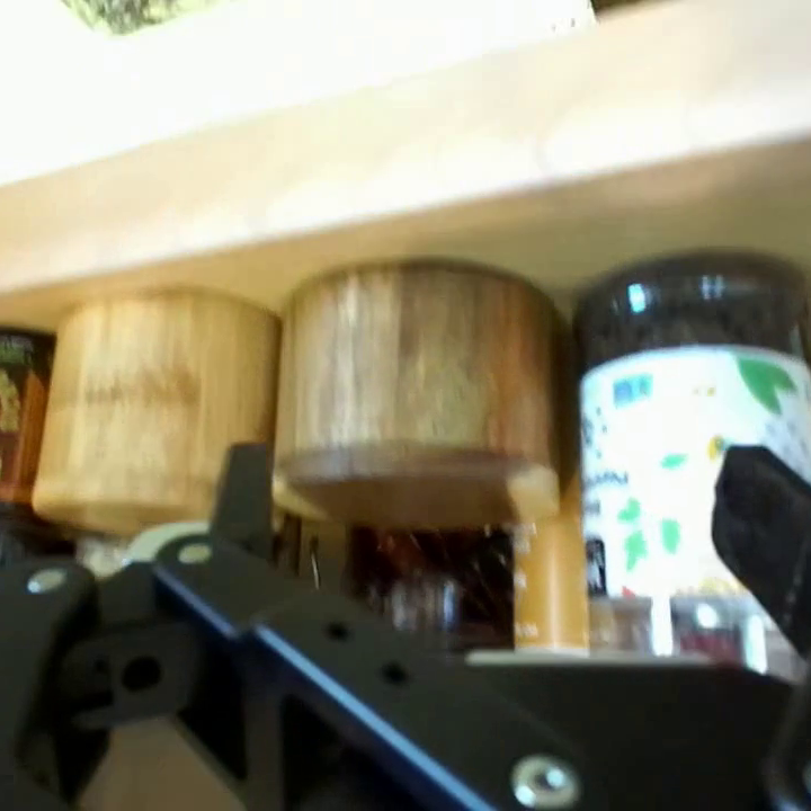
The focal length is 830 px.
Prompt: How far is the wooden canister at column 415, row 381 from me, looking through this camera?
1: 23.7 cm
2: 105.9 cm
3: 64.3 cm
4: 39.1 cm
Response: 1

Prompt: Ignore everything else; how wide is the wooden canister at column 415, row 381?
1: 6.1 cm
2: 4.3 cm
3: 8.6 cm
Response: 3

